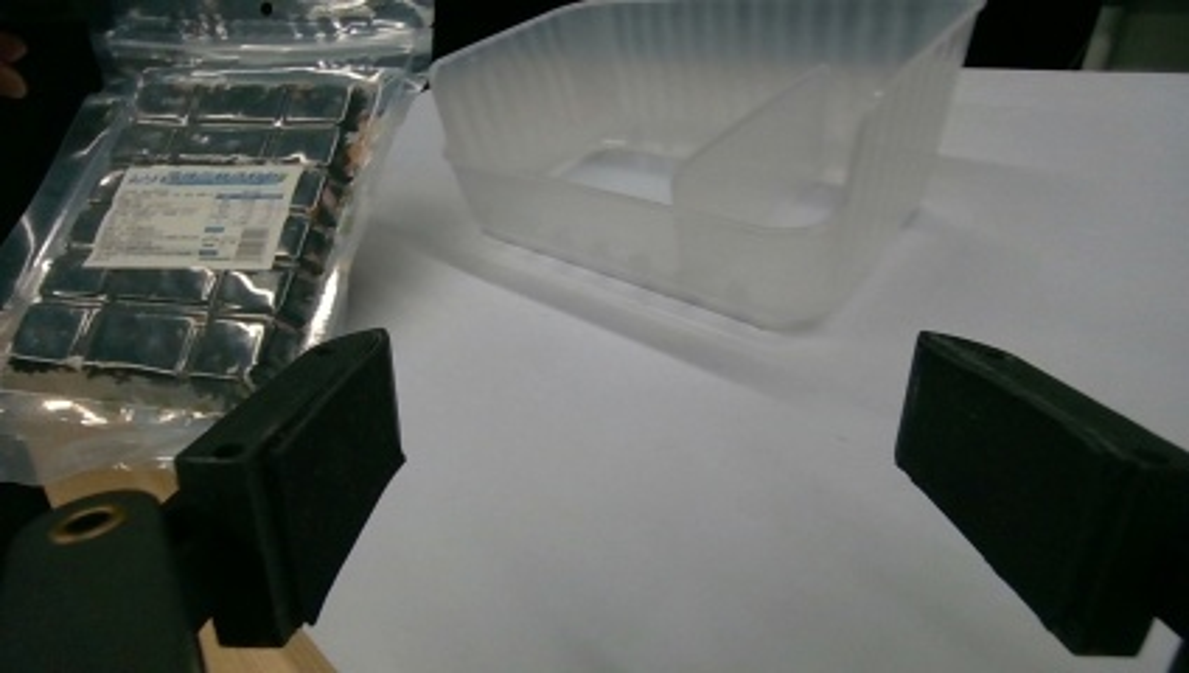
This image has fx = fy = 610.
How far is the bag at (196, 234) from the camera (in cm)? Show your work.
Real size ≈ 16.0 cm
Edges: (44, 183), (346, 286)
Size in the image = √((346 - 44)² + (286 - 183)²) = 319 px
Depth = focal length · real size / size in the image = 610 · 16.0 / 319 = 30.6 cm
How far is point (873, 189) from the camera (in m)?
0.217
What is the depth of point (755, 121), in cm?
26.0
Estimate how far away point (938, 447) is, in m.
0.091
